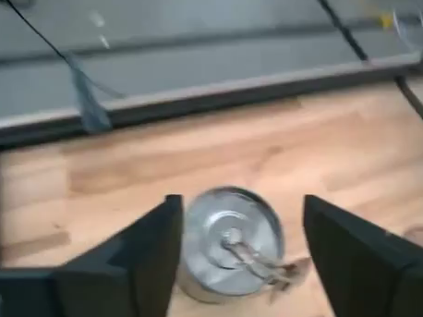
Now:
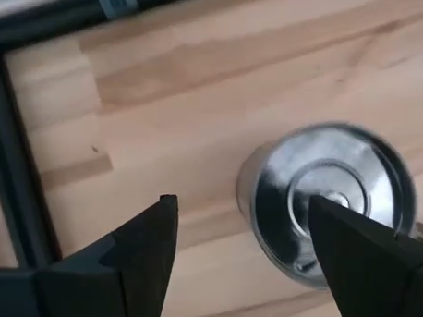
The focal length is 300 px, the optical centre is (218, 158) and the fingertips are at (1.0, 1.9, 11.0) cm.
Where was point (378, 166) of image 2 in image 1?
[257, 216]
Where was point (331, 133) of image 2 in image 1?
[231, 196]
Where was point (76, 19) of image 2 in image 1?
[62, 133]
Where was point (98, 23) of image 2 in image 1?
[78, 136]
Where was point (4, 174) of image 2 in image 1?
out of view
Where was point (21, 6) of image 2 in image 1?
[25, 121]
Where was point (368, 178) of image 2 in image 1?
[254, 224]
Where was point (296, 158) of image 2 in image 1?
[206, 211]
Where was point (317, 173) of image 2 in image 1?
[222, 221]
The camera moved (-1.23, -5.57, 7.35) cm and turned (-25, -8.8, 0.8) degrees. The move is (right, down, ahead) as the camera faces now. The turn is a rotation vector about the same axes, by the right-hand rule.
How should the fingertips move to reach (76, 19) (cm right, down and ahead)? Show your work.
Same point in image 1: (62, 133)
Lens distortion: small
Without the rotation = (62, 133) rotated by (25, 8.8, -0.8) degrees = (99, -4)
Disparity in x = 99 − 76 = 23 px
Pixels from centre = 99 − 218 = -119 px
Depth = (focal length × move right − pixels from centre × move ahead) / disparity = (300 × (-1.23) − (-119) × 7.35) / 23 = (-369 − (-874.65)) / 23 = 505.65 / 23 = 22.0 cm
Right of the camera ≈ -10.6 cm
Down from the camera ≈ -10.3 cm
Offset = (right, down, depth) − fingertips = (-10.6, -10.3, 22.0) − (1.0, 1.9, 11.0) = (-11.6, -12.2, 11.0) cm
Would the fingertips close on that exact spot? no
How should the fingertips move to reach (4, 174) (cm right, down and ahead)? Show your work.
Same point in image 1: out of view, so can't triangulate
Estimated depth ≈ 20.7 cm
Right of the camera ≈ -15.0 cm
Down from the camera ≈ 1.1 cm
Offset = (right, down, depth) − fingertips = (-15.0, 1.1, 20.7) − (1.0, 1.9, 11.0) = (-16.0, -0.8, 9.7) cm
Would the fingertips close on that exact spot? no
